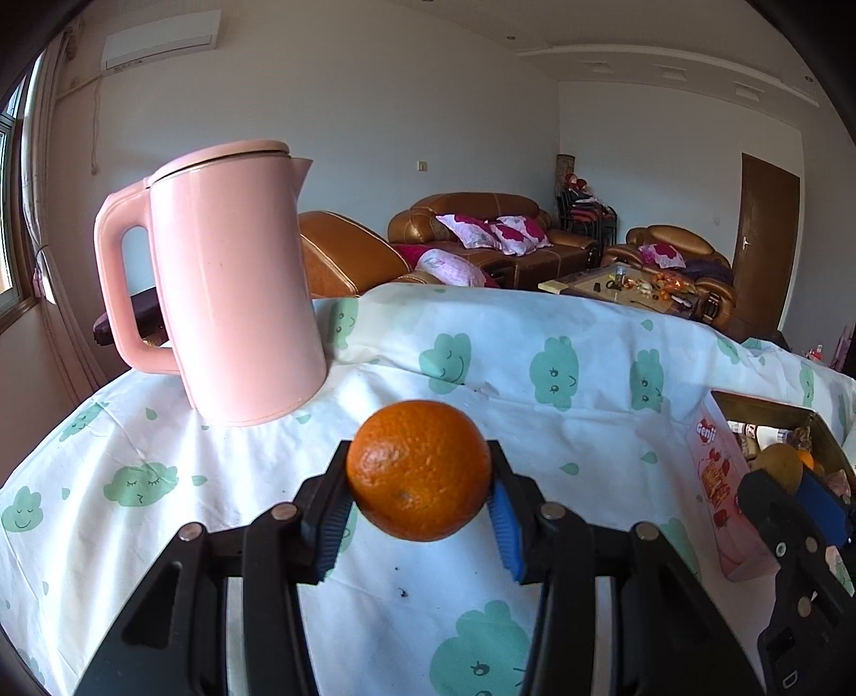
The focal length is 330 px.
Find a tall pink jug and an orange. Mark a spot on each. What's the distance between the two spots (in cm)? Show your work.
Tall pink jug: pixel (218, 213), depth ~ 17.1 cm
Orange: pixel (417, 464), depth ~ 8.9 cm
Offset in the image plane ~ 18.4 cm
Depth offset = 17.1 - 8.9 = 8.2 cm
Straight-line distance = sqrt(offset in the image plane**2 + depth offset**2) = sqrt(18.4**2 + 8.2**2) = 20.1 cm
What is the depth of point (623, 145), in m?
2.863
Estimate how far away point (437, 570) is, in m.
0.142
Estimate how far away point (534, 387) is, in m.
0.268
